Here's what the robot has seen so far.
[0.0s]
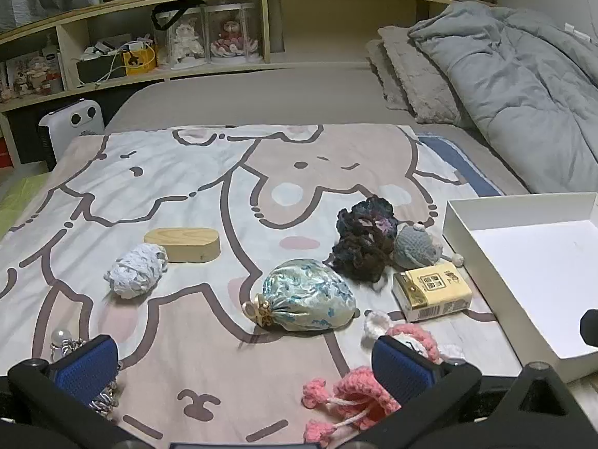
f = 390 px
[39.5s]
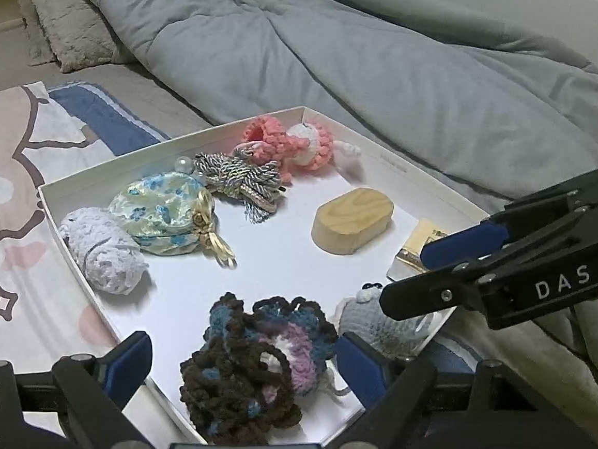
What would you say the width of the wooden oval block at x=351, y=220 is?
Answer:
5 cm.
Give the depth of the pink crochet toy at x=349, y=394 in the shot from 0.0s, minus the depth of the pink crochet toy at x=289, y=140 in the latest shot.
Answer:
-10 cm.
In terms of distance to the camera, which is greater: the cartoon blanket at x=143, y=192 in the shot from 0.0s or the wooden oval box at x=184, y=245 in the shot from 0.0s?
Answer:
The cartoon blanket.
